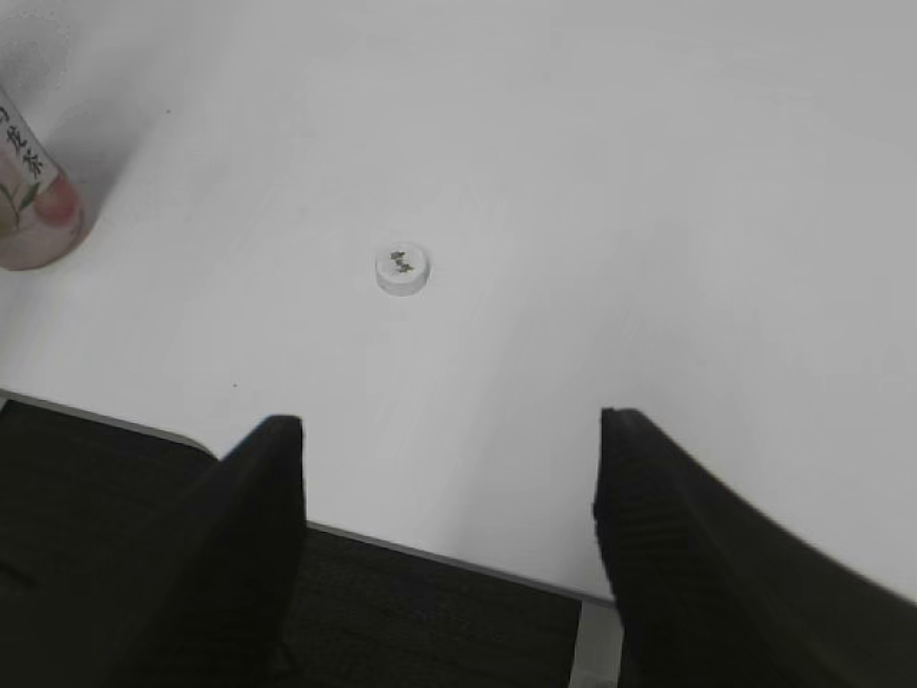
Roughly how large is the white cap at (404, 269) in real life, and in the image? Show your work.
Actual size: about 3.0 cm
Edge pixels: (376, 269), (429, 269)
Apparent size = 429 - 376 = 53 px
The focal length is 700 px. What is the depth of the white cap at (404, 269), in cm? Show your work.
Distance = focal length * actual size / apparent size = 700 * 3.0 / 53 = 39.6 cm
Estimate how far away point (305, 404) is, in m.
0.366
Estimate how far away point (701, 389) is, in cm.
37.5
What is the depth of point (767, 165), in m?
0.450
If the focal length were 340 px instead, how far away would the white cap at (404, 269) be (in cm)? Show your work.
Distance = focal length * actual size / apparent size = 340 * 3.0 / 53 = 19.2 cm
